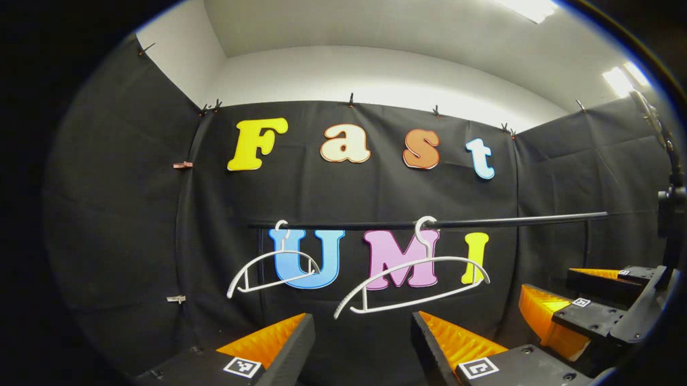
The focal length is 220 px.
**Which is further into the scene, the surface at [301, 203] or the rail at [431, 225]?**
The surface at [301, 203]

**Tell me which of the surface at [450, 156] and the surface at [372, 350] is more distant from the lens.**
The surface at [450, 156]

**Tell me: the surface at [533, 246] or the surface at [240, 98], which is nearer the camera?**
The surface at [533, 246]

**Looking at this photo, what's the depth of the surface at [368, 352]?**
75.2 centimetres

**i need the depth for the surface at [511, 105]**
149.8 centimetres

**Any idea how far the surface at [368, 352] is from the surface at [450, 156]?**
120.7 centimetres

